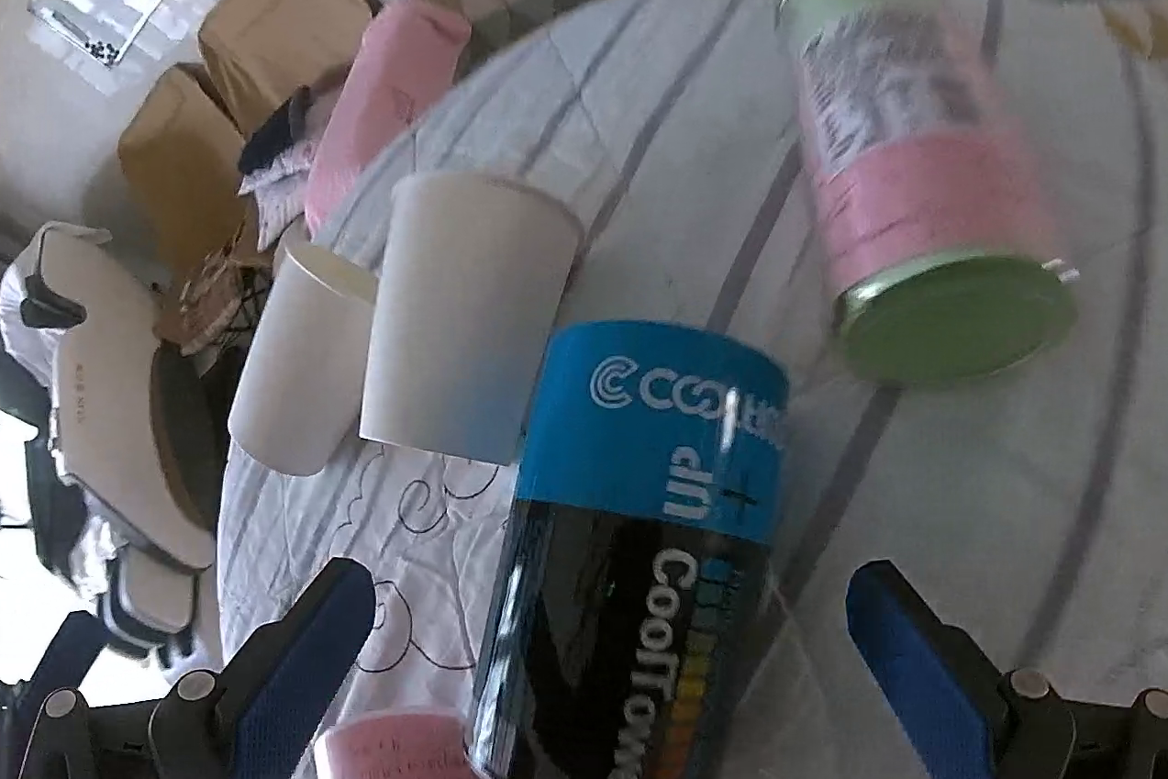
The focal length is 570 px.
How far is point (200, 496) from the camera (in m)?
1.284
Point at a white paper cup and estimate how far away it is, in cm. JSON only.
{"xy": [482, 250], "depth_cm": 16.3}
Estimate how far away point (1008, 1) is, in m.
0.157
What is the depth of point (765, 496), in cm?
12.1
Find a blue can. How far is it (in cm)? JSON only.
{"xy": [645, 507], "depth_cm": 10.9}
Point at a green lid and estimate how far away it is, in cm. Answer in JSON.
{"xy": [946, 317], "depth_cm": 10.6}
